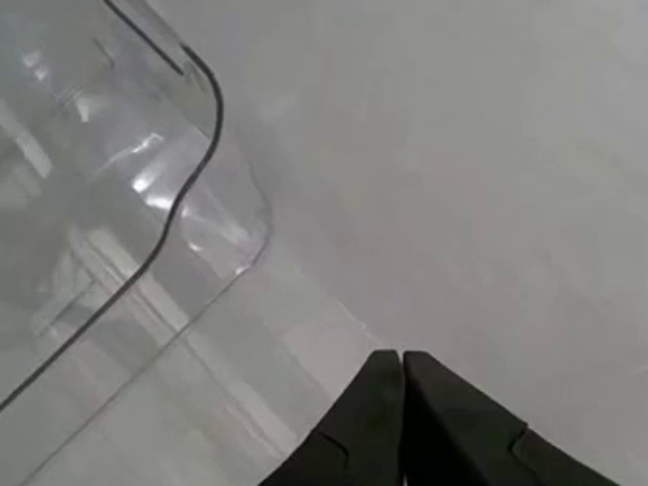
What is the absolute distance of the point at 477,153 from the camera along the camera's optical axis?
306 mm

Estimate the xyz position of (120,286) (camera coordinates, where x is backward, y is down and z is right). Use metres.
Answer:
(-0.322, 0.022, -0.103)

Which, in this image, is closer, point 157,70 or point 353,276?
point 353,276

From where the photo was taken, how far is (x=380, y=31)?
1.100 ft

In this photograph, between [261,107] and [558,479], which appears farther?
[261,107]

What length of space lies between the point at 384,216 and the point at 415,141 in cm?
4.2

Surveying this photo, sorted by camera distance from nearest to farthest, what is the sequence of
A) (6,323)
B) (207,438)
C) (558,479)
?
(558,479)
(207,438)
(6,323)

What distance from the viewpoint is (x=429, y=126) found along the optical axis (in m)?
0.32

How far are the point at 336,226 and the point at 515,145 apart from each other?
3.75 inches

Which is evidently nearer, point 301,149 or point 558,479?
point 558,479

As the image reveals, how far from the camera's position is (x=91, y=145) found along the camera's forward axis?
1.146 ft

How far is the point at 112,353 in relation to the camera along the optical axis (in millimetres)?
312

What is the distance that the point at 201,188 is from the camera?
32.9 centimetres

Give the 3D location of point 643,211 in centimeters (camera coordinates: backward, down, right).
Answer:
(-28.2, -1.4, 14.6)

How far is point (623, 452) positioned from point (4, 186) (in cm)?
34.0

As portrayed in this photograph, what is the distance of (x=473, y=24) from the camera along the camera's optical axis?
1.069 feet

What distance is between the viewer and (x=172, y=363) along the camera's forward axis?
305 mm

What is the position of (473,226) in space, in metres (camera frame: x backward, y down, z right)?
(-0.296, -0.008, 0.071)

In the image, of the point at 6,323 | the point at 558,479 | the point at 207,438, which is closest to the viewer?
the point at 558,479

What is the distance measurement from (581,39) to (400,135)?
0.10 meters

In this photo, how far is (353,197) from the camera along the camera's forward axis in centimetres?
31.1

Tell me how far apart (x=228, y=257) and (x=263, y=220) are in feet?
0.08

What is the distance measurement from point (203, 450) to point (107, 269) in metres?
0.11
